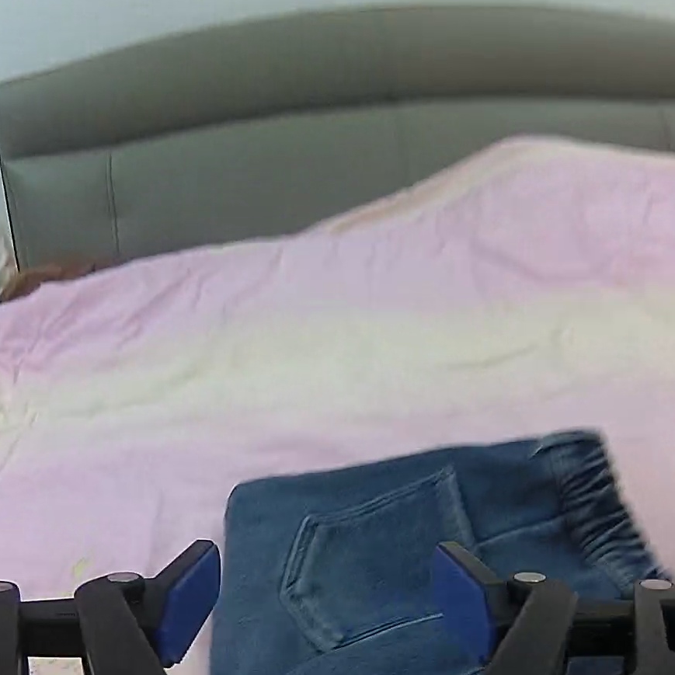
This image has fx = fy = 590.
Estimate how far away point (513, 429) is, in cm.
57.0
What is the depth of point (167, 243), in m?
1.229
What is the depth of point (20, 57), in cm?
120.2
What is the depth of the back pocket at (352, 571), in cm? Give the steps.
Real size: about 14.0 cm
Opposite edges: (281, 597), (471, 530)
Size in pixels = sqrt((471 - 281)^2 + (597 - 530)^2) = 201 px
Distance from the camera = focal length * real size / size in pixels = 590 * 14.0 / 201 = 41.1 cm
